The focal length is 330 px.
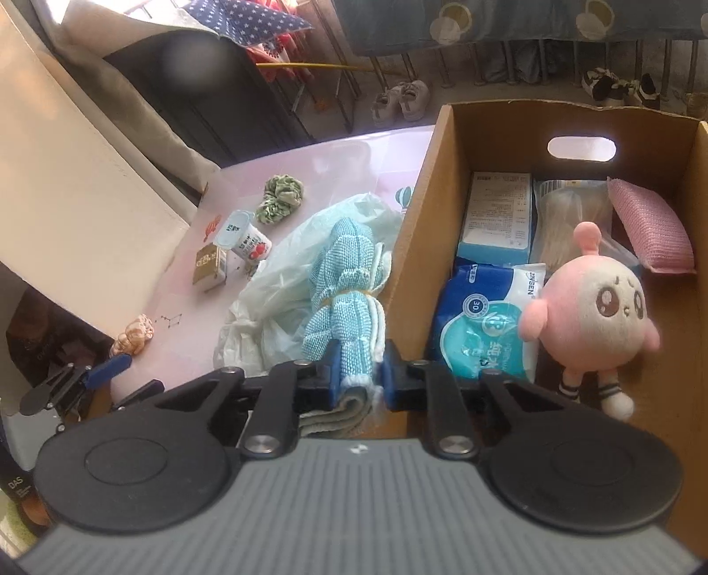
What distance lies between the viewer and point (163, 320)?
0.50 m

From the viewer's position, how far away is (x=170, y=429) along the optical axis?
0.06m

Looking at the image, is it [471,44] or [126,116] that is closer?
[126,116]

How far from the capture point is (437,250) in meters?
0.26

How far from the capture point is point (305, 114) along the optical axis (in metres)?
1.38

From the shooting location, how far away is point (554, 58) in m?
0.97

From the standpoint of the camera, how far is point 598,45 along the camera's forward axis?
810 mm

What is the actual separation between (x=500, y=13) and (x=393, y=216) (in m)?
1.19

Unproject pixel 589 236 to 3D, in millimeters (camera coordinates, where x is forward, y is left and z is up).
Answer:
(225, -188, 28)

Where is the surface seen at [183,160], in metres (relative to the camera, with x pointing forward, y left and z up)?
(0.597, 0.375, 0.232)

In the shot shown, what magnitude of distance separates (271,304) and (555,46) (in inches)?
55.94

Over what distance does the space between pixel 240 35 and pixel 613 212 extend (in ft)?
2.91

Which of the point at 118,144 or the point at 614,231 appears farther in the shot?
the point at 118,144

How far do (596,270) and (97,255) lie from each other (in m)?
0.69

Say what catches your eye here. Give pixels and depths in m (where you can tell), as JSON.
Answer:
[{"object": "plush doll", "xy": [598, 305], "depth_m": 0.179}, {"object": "box", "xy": [416, 248], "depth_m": 0.228}, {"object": "blue towel", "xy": [350, 283], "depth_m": 0.175}, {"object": "pink sponge", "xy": [648, 230]}, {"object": "plastic bag", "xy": [275, 283], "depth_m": 0.274}]

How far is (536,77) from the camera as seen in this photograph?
1068 mm

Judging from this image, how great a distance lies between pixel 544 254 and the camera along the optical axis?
0.28 m
